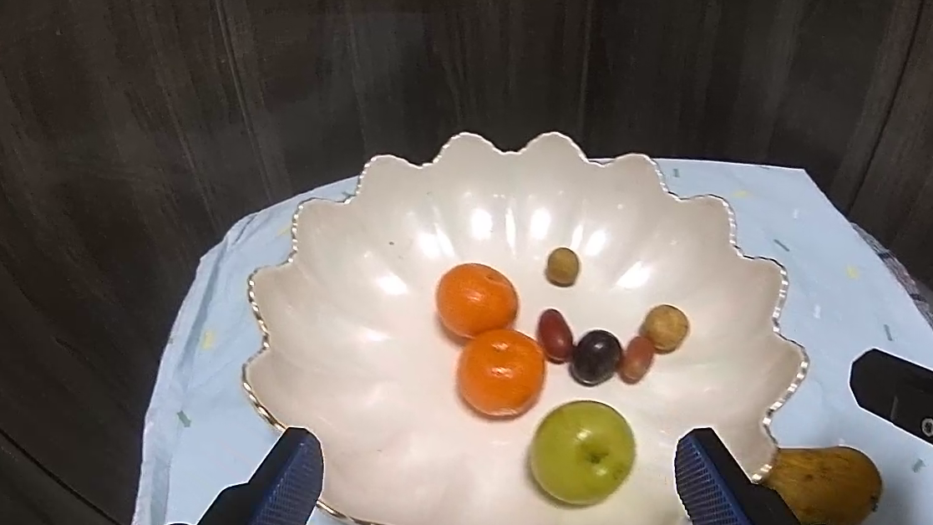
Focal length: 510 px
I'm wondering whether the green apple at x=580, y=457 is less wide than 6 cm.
yep
